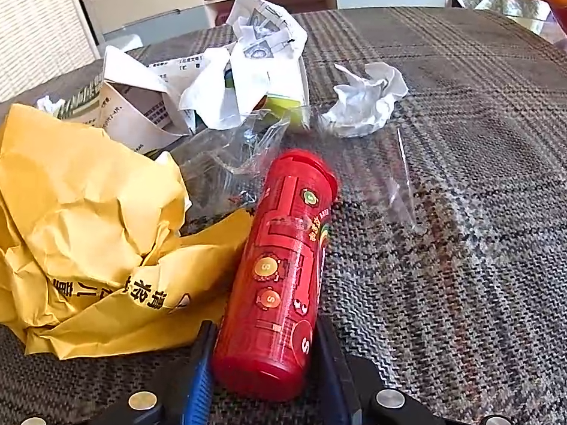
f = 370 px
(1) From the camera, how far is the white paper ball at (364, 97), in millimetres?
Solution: That's 203 mm.
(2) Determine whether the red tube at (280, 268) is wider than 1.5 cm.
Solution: Yes
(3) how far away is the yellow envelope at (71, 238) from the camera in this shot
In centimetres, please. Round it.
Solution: It's 10 cm away.
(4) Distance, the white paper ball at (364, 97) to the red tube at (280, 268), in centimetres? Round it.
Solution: roughly 14 cm
